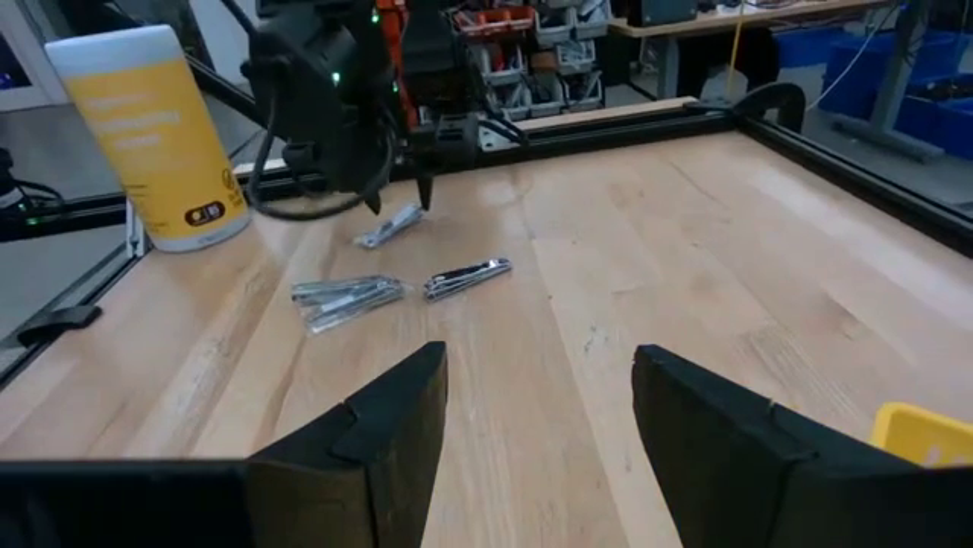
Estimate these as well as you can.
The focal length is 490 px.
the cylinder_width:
10 cm
